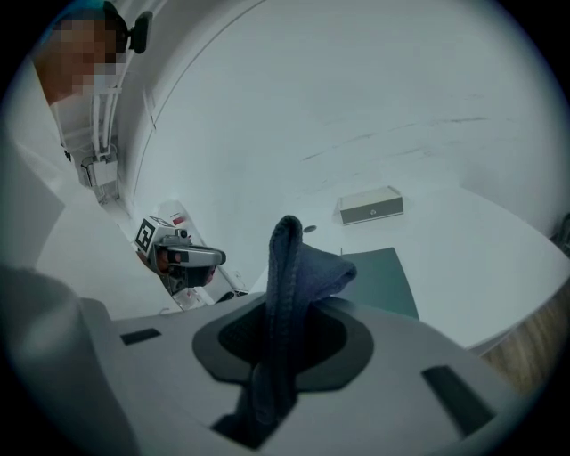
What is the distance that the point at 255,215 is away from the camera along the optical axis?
0.81m

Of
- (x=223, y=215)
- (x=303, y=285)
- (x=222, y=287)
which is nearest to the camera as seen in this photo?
(x=303, y=285)

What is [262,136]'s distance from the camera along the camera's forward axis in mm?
573

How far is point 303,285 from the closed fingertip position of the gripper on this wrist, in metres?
0.03

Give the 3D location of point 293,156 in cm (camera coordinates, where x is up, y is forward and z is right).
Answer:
(32.4, 57.0, 3.6)

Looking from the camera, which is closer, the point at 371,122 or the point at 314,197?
the point at 371,122

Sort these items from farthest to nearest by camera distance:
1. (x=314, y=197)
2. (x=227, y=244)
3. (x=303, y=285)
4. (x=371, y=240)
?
(x=227, y=244)
(x=314, y=197)
(x=371, y=240)
(x=303, y=285)

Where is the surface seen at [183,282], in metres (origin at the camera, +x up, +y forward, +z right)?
(-0.109, 0.216, -0.201)

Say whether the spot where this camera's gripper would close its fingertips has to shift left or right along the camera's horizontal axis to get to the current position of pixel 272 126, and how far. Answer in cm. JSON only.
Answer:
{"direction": "left", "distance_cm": 5.5}

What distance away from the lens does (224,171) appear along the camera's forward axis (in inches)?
29.43

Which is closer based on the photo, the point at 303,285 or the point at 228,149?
the point at 303,285

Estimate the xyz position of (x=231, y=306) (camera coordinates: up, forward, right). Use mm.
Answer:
(-50, 74, -34)

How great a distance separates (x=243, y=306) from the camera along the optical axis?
0.08 metres

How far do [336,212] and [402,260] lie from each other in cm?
40.5

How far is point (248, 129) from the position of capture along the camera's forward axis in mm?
578

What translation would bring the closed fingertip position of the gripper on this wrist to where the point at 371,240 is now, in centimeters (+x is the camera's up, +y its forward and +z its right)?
(1.3, 24.9, 26.0)

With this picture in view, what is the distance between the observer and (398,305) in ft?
0.53

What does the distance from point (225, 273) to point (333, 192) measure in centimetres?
129.7

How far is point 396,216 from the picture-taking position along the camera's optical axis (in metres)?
0.39

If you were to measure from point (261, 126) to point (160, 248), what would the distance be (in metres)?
0.64

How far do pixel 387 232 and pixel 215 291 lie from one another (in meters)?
1.48

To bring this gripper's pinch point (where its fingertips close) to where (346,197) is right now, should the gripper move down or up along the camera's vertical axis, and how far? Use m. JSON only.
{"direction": "up", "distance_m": 0.188}

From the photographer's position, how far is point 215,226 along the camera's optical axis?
1.03 m

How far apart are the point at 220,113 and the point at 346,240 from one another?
2.958ft

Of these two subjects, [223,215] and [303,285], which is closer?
[303,285]

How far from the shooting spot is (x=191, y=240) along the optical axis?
1123 mm

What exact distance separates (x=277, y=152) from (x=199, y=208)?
2.700ft
